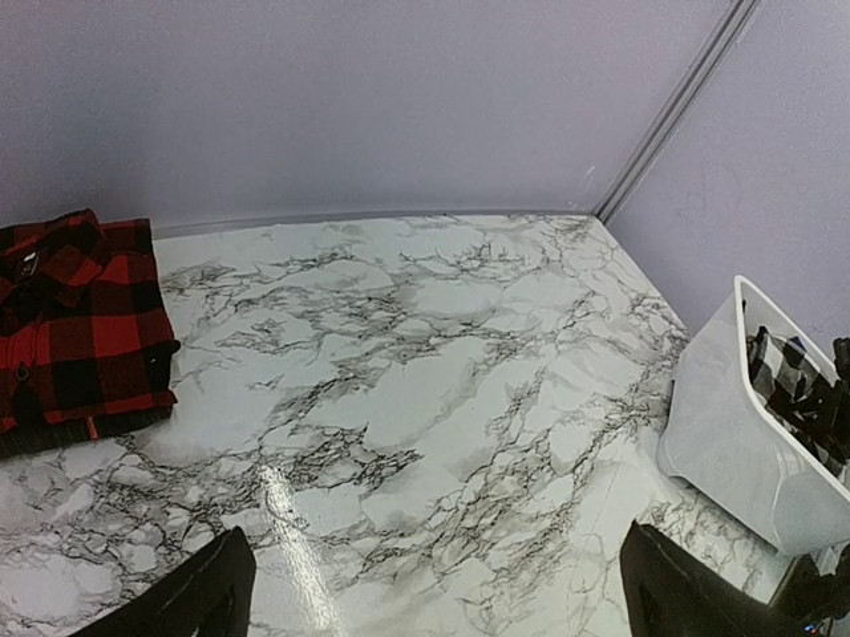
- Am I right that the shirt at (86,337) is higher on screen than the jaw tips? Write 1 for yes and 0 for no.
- 1
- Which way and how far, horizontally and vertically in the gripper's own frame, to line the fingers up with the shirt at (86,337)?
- 27.0 cm left, then 3.5 cm down
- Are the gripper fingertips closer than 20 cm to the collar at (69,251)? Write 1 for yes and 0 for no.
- 0
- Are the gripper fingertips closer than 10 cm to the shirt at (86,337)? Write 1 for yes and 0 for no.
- 0
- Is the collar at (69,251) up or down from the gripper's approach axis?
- up
